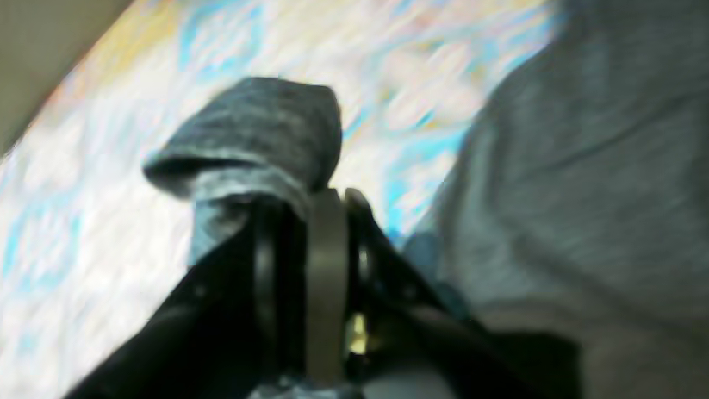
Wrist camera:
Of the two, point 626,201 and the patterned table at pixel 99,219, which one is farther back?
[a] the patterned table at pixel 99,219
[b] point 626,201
[a] the patterned table at pixel 99,219
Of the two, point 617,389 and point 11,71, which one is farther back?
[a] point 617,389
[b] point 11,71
[b] point 11,71
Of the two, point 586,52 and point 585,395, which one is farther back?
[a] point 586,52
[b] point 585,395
[a] point 586,52
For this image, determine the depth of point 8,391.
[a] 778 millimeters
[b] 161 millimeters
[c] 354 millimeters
[c] 354 millimeters
